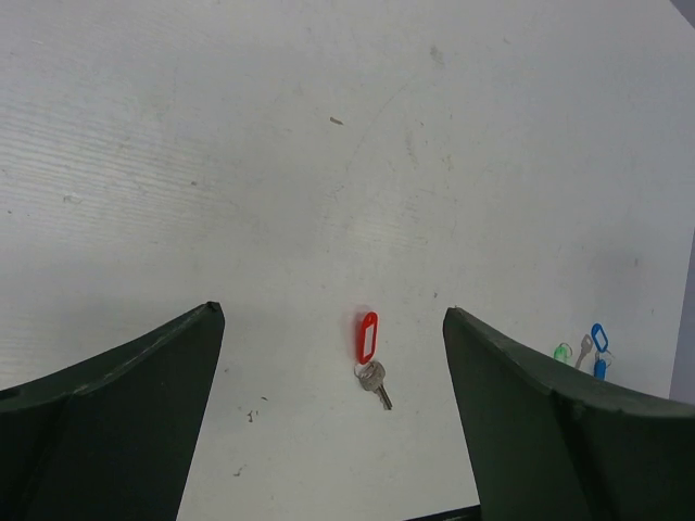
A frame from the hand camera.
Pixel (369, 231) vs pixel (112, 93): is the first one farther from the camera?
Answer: yes
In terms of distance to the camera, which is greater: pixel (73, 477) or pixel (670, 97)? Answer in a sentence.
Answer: Pixel (670, 97) sits farther back.
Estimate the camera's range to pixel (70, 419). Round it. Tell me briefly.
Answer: Roughly 7 cm from the viewpoint.
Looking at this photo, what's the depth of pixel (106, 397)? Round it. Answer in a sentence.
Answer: I'd say 8 cm.
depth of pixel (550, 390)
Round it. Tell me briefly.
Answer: Roughly 8 cm.
